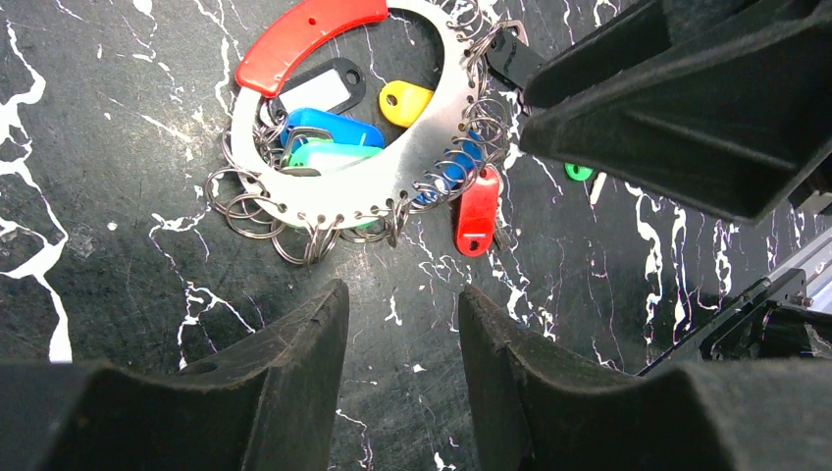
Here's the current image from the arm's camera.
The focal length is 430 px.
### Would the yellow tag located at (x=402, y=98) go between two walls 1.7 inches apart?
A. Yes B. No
A.

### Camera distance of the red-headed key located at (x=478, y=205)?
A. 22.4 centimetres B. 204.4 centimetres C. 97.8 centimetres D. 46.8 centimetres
A.

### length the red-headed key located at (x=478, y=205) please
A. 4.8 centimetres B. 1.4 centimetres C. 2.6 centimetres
A.

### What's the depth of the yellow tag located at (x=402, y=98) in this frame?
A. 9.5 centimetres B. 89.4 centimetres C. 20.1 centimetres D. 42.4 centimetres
C.

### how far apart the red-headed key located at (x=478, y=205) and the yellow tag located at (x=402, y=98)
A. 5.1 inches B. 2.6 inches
B.

